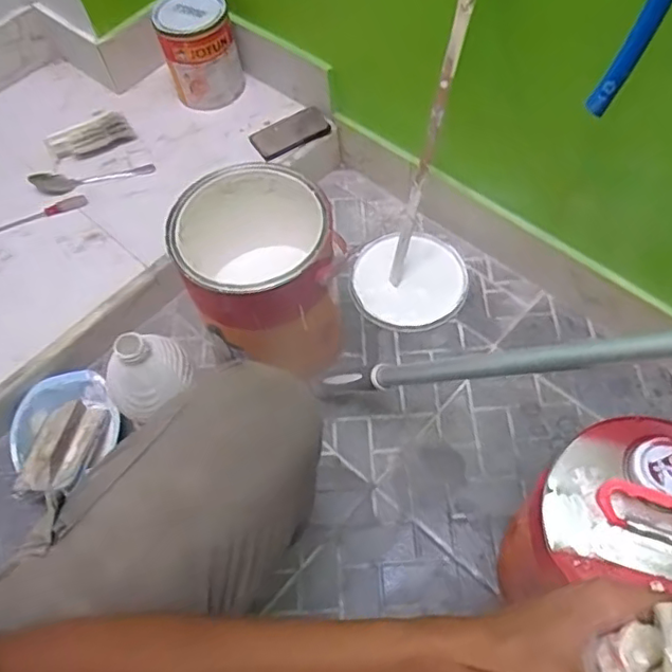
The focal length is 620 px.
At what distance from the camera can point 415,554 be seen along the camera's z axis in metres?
0.705

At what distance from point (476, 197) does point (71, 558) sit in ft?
2.097

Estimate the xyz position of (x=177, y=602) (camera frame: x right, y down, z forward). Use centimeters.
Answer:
(-9.8, 16.6, 39.4)

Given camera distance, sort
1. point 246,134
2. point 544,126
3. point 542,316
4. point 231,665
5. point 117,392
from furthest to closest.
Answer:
point 246,134, point 542,316, point 544,126, point 117,392, point 231,665

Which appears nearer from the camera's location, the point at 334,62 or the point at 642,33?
the point at 642,33

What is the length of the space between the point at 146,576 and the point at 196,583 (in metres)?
0.031

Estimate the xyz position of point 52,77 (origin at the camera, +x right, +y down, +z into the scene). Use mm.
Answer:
(-465, -424, 1023)

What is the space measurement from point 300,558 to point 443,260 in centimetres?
44.7

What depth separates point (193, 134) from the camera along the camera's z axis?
37.44 inches

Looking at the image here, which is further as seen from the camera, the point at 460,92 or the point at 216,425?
the point at 460,92

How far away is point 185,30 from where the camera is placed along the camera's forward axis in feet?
2.962

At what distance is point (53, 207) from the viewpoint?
0.892 m

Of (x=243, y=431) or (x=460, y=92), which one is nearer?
(x=243, y=431)

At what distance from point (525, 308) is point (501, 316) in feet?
0.124

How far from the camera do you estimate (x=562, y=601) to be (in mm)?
354

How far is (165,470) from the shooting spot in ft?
1.325

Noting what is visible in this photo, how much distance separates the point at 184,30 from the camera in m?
0.902

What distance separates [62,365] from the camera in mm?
799

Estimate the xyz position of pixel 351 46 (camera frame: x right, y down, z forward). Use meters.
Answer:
(0.028, -0.514, 1.089)

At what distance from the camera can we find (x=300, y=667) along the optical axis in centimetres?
35.1

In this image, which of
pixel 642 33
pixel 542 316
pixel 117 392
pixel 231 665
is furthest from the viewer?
pixel 542 316

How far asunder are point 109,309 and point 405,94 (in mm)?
741

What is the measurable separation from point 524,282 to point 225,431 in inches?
23.62
